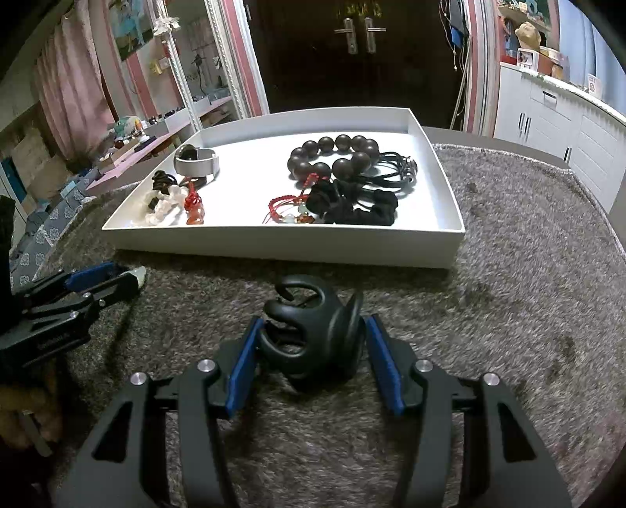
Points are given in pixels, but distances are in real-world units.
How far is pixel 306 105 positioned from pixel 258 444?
1863mm

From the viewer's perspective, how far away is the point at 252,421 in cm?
9.9

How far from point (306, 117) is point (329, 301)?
29.0cm

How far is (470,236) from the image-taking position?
0.507 feet

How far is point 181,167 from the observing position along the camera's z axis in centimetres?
24.5

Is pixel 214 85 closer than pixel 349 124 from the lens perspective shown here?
No

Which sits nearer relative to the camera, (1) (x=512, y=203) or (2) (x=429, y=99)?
(1) (x=512, y=203)

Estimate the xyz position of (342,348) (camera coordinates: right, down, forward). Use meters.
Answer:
(0.012, 0.039, 0.098)

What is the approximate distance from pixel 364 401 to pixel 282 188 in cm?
19.2

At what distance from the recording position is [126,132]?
1.298 metres

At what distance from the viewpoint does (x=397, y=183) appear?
185 mm

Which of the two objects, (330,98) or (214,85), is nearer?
(330,98)

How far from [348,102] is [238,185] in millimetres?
1607

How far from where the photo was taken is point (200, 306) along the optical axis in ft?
0.493

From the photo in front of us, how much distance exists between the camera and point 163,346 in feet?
0.432

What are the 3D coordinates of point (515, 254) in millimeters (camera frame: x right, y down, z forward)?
(154, -2, 135)

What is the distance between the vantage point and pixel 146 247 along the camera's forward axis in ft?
0.617

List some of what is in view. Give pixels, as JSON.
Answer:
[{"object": "red string bracelet", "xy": [290, 207]}, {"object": "black scrunchie", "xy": [352, 205]}, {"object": "black braided cord bracelet", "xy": [395, 168]}]
